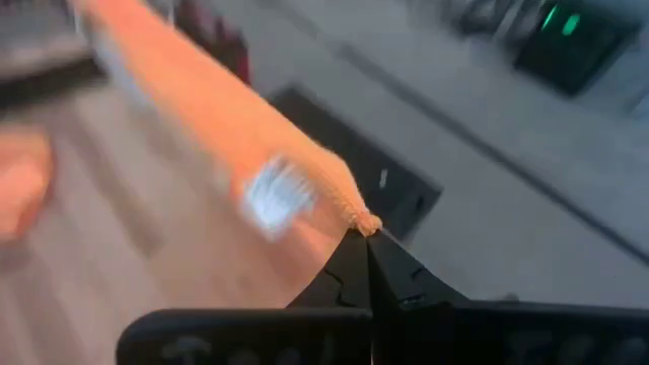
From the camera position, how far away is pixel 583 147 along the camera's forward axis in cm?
194.8

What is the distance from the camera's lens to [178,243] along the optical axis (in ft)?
1.43

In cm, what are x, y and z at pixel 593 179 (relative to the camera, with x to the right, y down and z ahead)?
(148.1, -2.5, 179.7)

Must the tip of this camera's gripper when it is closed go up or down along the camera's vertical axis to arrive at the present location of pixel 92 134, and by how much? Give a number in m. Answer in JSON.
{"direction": "up", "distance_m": 0.100}

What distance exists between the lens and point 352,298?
64 millimetres

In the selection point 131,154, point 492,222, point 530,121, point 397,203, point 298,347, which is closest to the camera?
point 298,347

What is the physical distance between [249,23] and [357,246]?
262.9 centimetres

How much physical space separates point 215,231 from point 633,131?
272.0cm

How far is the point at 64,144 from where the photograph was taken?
1.671ft

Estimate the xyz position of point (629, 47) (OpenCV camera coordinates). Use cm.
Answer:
(182.7, -82.7, 196.4)

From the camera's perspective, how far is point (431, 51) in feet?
7.88

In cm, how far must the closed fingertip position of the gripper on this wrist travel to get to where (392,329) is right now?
4.2

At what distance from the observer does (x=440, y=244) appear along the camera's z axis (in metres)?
1.45

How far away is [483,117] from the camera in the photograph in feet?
6.59

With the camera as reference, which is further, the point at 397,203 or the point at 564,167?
the point at 564,167

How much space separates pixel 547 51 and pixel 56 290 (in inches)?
110.08

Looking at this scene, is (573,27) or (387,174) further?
(573,27)

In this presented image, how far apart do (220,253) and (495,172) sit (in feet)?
5.53

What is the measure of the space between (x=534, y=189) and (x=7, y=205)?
198.6cm

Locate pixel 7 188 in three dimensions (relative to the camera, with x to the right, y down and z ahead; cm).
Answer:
(-41.6, 0.5, 42.6)

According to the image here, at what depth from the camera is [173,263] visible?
0.42m

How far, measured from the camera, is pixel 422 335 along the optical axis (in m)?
0.05

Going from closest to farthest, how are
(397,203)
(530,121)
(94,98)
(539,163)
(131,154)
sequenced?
1. (131,154)
2. (94,98)
3. (397,203)
4. (539,163)
5. (530,121)

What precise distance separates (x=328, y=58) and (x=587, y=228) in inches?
69.41

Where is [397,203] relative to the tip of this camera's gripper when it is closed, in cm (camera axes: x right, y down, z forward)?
(17.0, 2.9, 72.4)

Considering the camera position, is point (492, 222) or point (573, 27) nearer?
point (492, 222)

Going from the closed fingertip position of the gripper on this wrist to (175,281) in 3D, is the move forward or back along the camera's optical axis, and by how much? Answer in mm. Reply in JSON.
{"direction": "forward", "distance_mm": 296}
